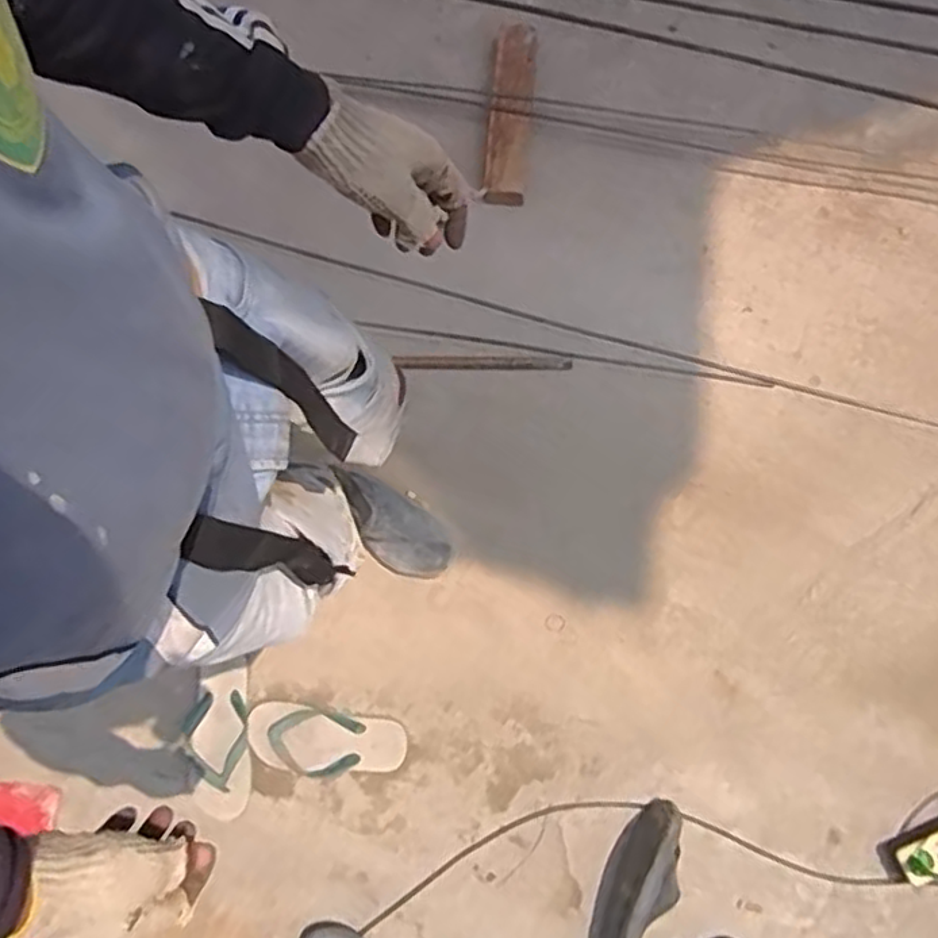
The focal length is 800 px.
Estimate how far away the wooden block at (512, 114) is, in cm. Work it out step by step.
Edge pixels: (517, 22), (501, 205)
True size ≈ 36.3 cm
Size in the image = √((517 − 501)² + (205 − 22)²) = 184 px
Distance from the camera = focal length × true size / size in the image = 800 × 36.3 / 184 = 157.8 cm
